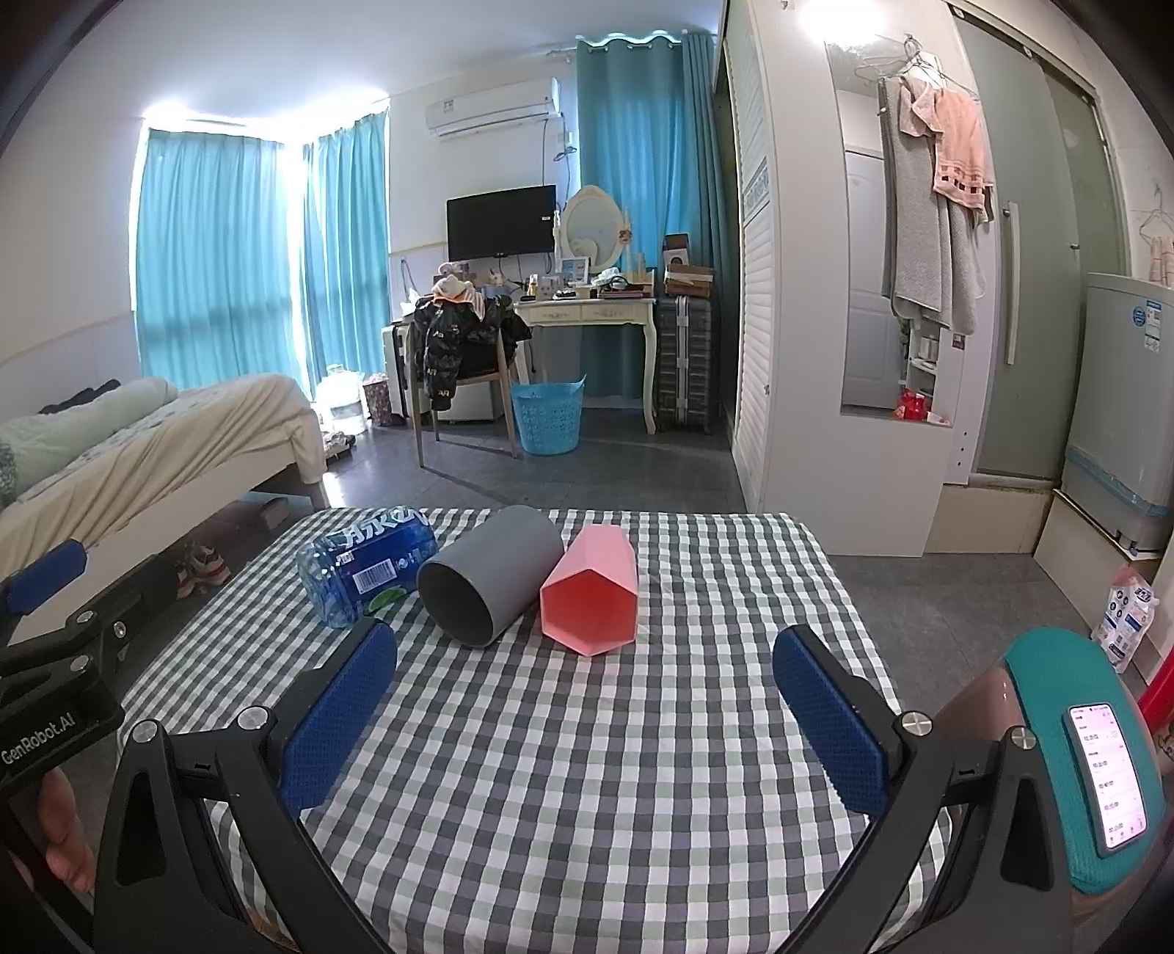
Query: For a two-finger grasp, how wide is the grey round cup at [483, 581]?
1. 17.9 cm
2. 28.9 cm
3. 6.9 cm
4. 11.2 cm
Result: 3.
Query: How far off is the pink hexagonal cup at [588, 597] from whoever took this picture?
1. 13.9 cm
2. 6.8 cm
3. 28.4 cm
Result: 3.
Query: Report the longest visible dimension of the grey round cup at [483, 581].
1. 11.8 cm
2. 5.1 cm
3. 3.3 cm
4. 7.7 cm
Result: 1.
